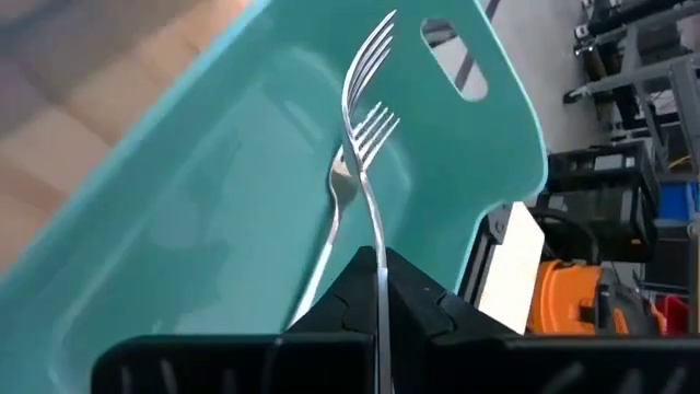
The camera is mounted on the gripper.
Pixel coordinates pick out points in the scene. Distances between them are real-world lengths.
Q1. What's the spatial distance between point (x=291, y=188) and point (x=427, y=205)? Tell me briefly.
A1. Best guess: 8.3 centimetres.

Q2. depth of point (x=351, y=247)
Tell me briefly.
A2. 19.3 centimetres, roughly.

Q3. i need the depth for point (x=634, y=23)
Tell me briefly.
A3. Roughly 267.2 centimetres from the viewpoint.

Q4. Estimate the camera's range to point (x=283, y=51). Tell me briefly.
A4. The camera is 16.8 centimetres from point (x=283, y=51).

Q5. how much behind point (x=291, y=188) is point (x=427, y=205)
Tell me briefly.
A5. I'd say 3.7 centimetres.

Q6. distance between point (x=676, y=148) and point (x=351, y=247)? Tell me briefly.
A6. That's roughly 365.4 centimetres.

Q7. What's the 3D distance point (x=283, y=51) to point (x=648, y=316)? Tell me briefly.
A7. 224.0 centimetres

